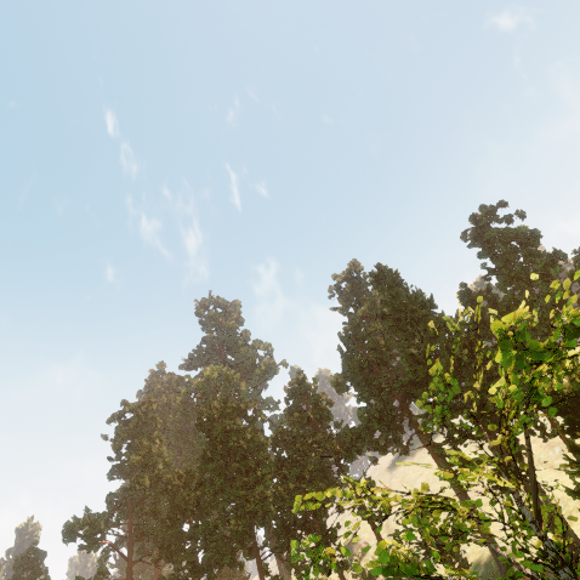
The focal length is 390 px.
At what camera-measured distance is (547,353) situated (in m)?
8.25

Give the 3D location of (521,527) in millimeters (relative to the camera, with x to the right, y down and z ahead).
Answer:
(7823, 8070, 13034)

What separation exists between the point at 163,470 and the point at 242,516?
12.9 metres

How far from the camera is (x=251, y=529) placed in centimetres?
3894

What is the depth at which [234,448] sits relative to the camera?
1719 inches

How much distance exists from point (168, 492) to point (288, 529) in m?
17.4

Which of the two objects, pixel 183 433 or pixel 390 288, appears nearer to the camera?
pixel 390 288

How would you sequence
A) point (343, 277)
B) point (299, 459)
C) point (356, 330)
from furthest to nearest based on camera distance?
point (343, 277), point (356, 330), point (299, 459)

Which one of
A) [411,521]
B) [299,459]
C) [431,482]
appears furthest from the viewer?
[431,482]

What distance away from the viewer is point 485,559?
4318cm

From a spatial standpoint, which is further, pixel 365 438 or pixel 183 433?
pixel 183 433

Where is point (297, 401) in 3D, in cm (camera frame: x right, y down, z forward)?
(103, 1477, 5120)

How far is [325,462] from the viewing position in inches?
1841

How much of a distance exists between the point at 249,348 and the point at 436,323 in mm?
39019

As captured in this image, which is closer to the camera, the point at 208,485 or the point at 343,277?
the point at 208,485

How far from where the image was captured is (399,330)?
4504 cm

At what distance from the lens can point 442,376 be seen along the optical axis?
46.4 feet

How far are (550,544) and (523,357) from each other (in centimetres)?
493

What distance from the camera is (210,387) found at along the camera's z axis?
63148mm

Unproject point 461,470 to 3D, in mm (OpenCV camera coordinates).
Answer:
(3953, 4176, 8888)

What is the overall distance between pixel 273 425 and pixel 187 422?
15029 mm

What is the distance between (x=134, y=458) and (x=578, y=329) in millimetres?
50500

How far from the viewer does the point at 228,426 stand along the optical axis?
4366 cm
